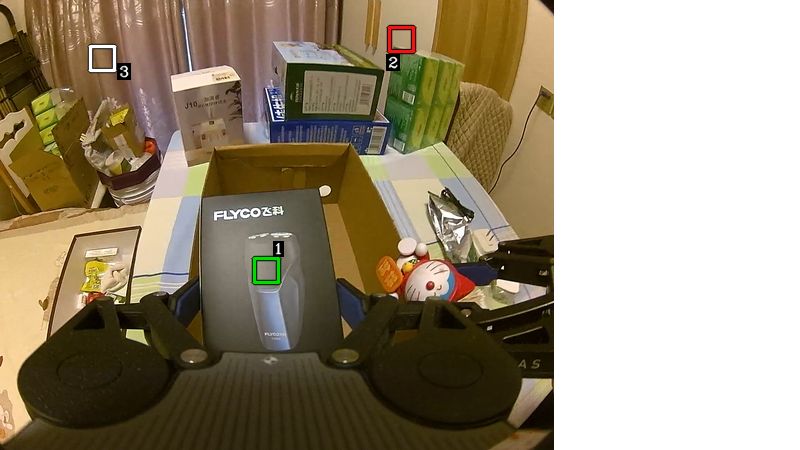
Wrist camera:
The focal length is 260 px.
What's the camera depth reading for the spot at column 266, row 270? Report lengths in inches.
5.4 inches
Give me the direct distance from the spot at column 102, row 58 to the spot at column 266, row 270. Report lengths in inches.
64.4 inches
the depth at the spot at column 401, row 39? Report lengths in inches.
25.9 inches
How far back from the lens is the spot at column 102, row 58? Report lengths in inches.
41.0 inches
